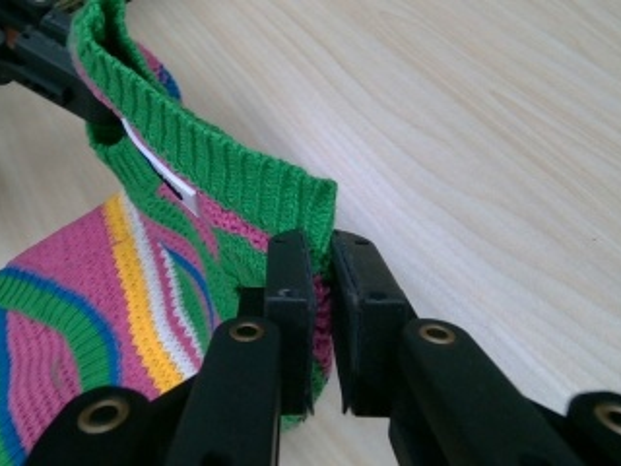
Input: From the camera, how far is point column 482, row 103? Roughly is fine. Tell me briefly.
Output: About 0.25 m from the camera.
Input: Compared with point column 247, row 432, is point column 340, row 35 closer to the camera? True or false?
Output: false
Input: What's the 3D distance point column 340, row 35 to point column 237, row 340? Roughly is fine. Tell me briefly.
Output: That's roughly 0.27 m.
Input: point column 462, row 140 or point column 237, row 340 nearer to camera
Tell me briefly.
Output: Point column 237, row 340.
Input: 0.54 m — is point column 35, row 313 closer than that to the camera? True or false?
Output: true
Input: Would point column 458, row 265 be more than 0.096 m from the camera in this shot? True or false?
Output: true
